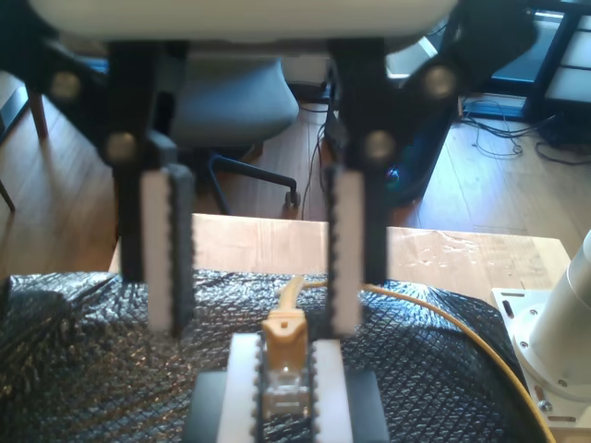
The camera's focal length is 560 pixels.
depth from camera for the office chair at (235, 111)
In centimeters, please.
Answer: Somewhere near 141.9cm.
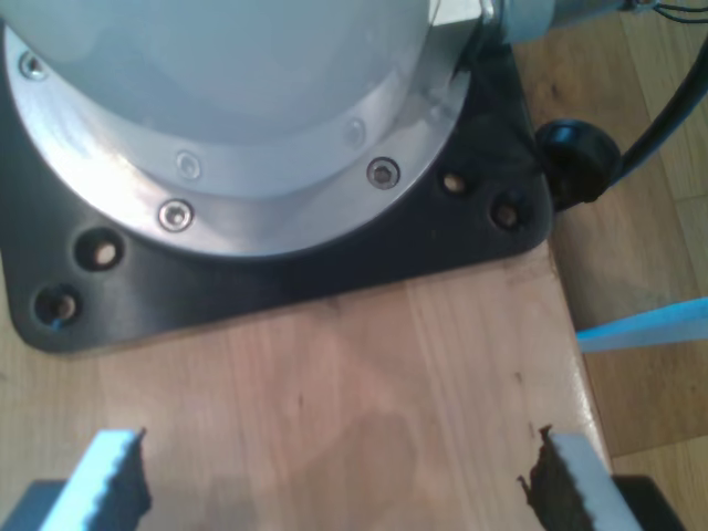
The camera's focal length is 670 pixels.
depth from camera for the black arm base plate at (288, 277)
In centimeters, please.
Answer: Somewhere near 16.8cm.
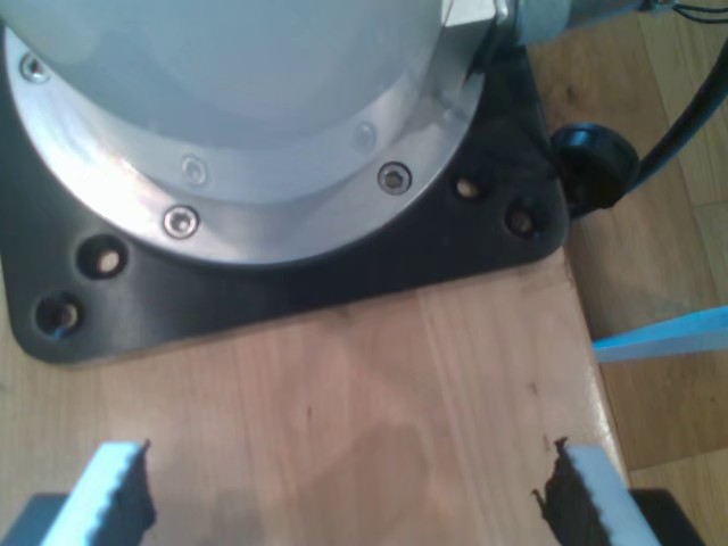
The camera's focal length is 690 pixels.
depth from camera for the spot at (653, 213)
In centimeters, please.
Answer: Somewhere near 94.2cm.
